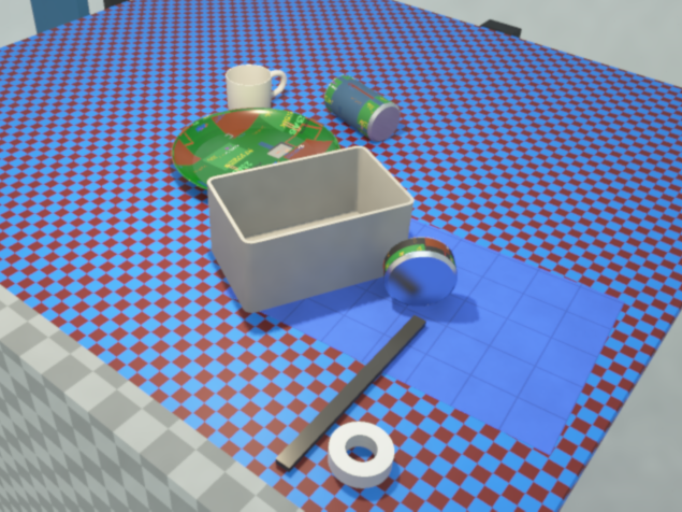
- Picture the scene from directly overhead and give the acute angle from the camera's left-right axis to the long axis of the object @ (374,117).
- 53 degrees
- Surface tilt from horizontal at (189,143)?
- 33 degrees
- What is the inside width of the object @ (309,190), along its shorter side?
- 5.2 inches
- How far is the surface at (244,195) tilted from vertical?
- 0 degrees
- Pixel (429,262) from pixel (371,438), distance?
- 8.8 inches
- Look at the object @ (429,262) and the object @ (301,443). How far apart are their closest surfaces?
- 0.8 inches
